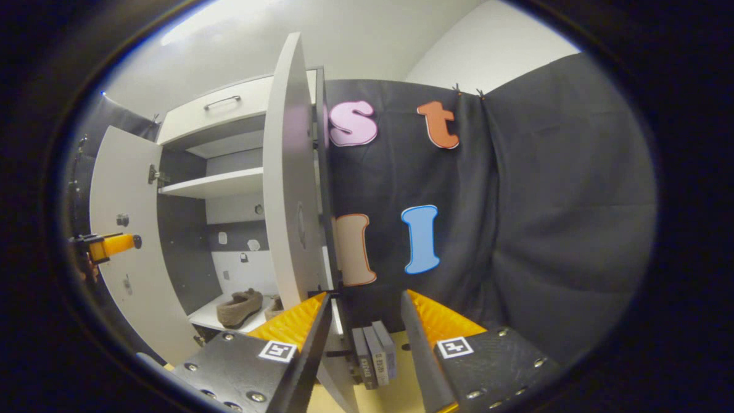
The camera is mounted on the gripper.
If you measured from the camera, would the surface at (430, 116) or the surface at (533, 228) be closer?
The surface at (533, 228).
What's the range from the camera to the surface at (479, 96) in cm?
~86.1 cm.
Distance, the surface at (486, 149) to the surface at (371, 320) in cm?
~100.6 cm.
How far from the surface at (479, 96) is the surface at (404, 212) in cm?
~93.5 cm.
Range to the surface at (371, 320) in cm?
~70.9 cm.
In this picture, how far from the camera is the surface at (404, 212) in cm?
~73.3 cm.
